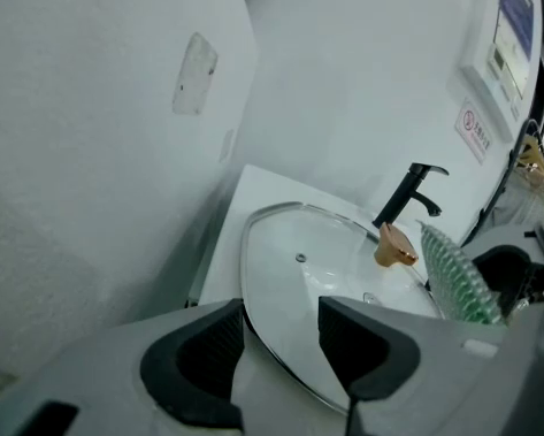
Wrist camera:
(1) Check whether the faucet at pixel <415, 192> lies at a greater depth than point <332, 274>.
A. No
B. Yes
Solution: B. Yes
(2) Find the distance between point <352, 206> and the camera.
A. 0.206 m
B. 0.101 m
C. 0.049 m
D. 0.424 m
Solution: D. 0.424 m
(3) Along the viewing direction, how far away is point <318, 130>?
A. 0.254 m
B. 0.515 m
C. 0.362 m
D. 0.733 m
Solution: C. 0.362 m
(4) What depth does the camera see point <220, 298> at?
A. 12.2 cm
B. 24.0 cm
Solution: A. 12.2 cm
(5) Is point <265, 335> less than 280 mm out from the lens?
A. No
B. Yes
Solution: B. Yes
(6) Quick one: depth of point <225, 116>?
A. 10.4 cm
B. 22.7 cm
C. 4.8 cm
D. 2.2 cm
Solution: B. 22.7 cm
